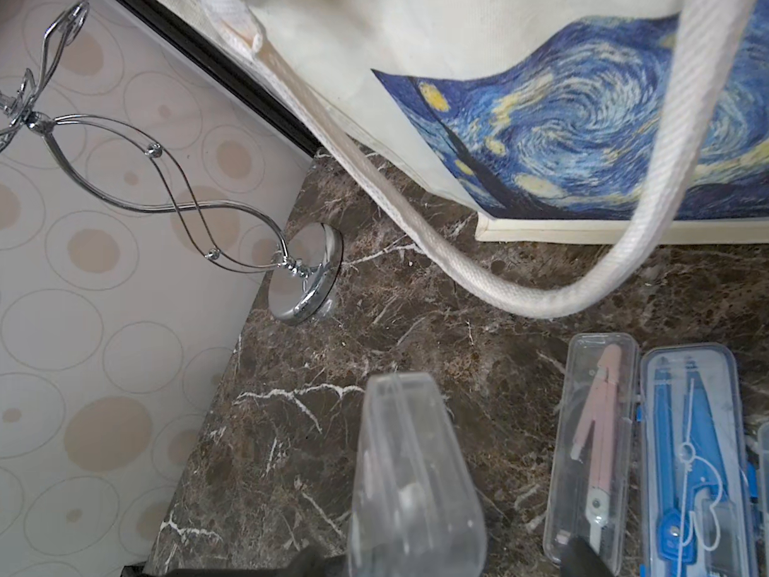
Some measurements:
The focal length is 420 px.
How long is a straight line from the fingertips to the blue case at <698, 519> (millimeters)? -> 190 mm.
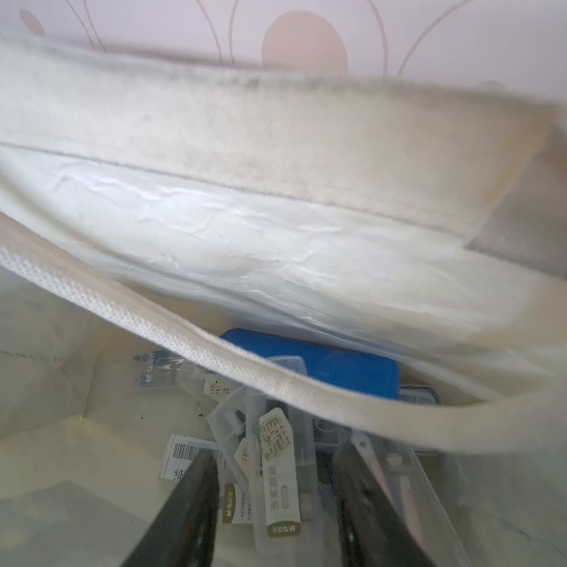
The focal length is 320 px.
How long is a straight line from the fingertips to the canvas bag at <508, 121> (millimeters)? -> 94 mm.
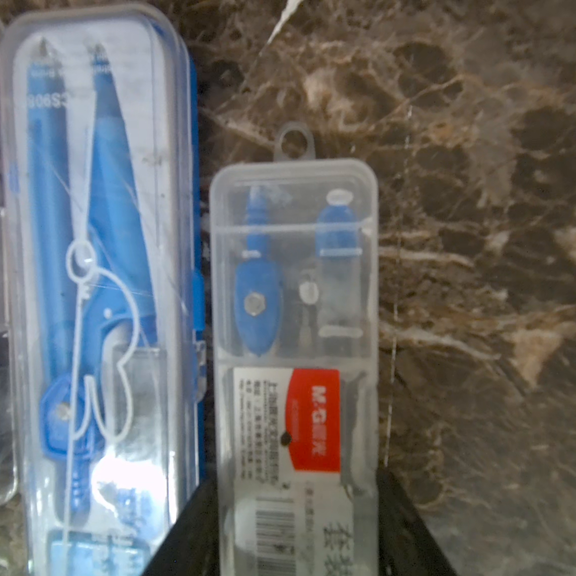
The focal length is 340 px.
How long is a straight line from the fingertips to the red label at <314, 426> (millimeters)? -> 26 mm.
